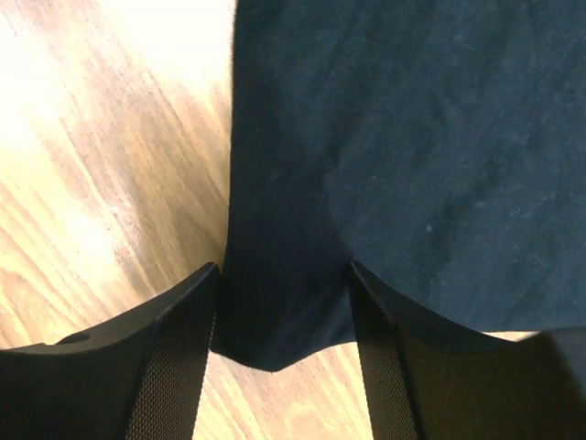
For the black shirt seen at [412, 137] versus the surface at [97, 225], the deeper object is the black shirt seen at [412, 137].
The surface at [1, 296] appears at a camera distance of 13.0 centimeters.
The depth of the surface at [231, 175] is 13.8 centimeters.
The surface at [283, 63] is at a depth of 13.2 centimeters.
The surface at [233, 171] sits 13.7 centimeters from the camera.
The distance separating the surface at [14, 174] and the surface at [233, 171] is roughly 7.3 centimeters.
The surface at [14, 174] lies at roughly 12.0 centimeters from the camera.
